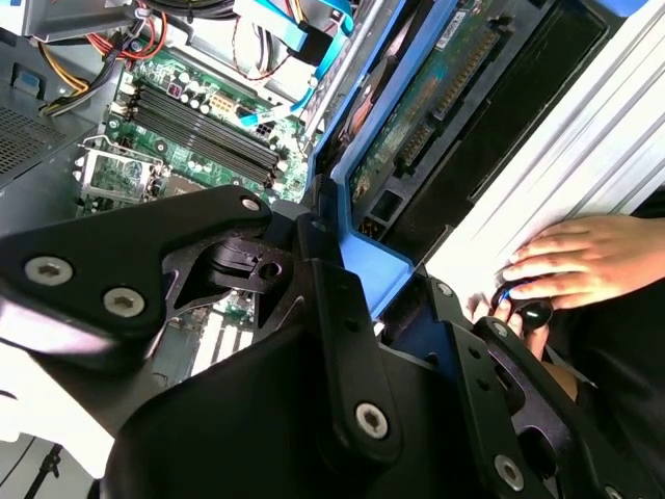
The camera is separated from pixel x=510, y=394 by 4.2 inches.
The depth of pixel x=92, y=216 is 3.1 inches.
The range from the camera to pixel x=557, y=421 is 3.7 inches.
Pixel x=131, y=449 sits 2.0 inches from the camera.
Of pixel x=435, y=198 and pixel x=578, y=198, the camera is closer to pixel x=435, y=198.
